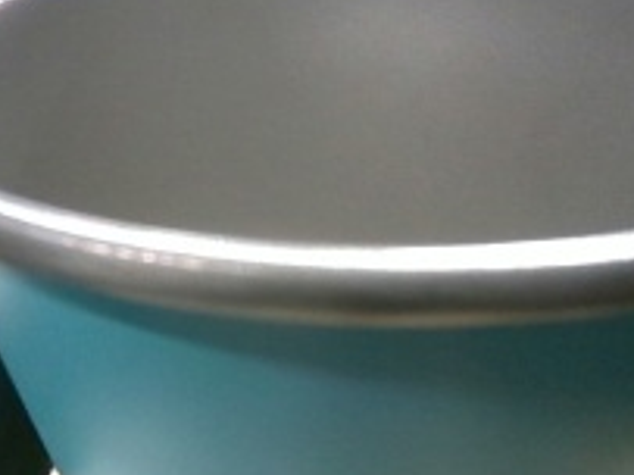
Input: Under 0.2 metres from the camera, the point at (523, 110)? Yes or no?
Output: yes
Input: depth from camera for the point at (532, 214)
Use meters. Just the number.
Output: 0.11
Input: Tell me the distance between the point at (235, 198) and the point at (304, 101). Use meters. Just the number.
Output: 0.02
